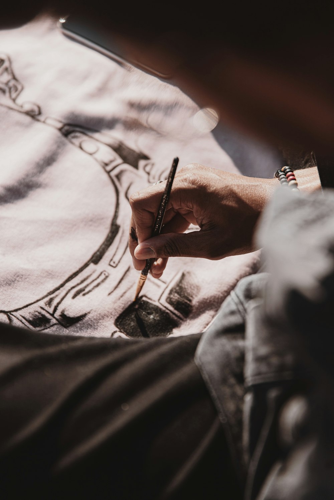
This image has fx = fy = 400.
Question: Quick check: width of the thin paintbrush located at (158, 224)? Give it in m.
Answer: 0.006 m.

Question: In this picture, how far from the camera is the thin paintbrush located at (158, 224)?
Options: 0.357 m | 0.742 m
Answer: 0.357 m

